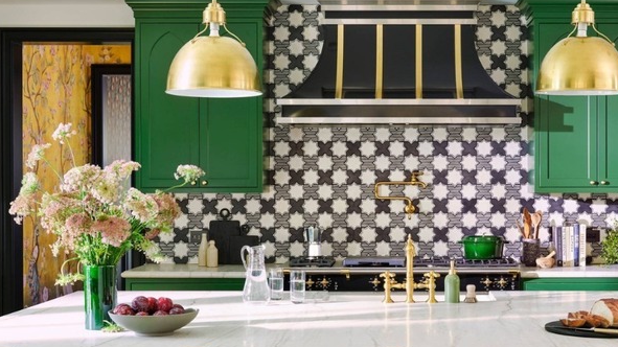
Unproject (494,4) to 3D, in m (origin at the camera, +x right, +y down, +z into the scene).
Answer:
(1.21, -1.10, 5.99)

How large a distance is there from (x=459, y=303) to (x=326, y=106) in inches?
81.3

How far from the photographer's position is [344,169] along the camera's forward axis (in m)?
6.09

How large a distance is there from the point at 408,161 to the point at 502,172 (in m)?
0.62

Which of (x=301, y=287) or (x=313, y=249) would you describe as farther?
(x=313, y=249)

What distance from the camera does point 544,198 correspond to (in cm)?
599

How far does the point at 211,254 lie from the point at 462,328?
2925 mm

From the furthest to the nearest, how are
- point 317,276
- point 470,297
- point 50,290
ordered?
point 50,290
point 317,276
point 470,297

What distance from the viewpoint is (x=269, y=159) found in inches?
239

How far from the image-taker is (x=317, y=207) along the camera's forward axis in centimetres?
608

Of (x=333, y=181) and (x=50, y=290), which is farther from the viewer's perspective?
(x=50, y=290)

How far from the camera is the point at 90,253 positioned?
128 inches

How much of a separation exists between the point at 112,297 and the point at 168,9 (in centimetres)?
290

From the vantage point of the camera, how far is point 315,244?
588 centimetres

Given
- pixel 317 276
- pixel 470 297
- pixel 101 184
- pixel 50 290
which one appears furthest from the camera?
pixel 50 290

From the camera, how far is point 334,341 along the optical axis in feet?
9.59

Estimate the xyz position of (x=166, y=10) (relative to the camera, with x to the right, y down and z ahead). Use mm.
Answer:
(-887, -1015, 5760)

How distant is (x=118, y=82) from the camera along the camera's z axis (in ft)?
27.7

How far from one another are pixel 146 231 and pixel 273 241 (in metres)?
2.68

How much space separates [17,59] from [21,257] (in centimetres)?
132

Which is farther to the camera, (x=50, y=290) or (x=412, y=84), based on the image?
(x=50, y=290)

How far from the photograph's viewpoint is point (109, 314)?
3.11 meters

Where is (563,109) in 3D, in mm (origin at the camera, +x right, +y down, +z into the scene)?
(1567, -397, 5663)
